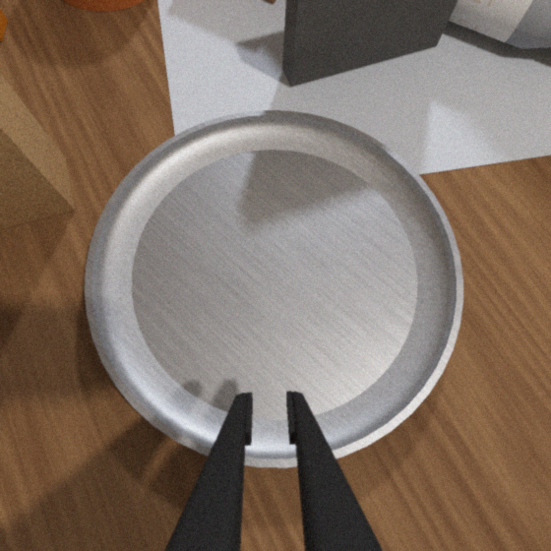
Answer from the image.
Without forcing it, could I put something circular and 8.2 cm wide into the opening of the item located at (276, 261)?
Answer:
Yep
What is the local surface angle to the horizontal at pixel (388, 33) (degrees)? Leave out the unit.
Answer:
90
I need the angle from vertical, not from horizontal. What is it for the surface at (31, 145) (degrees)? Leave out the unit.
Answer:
0
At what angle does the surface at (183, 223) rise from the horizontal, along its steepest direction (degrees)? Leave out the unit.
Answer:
0
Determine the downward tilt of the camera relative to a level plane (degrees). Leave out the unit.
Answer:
71
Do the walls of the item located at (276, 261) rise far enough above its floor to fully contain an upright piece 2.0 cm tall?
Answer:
Nope
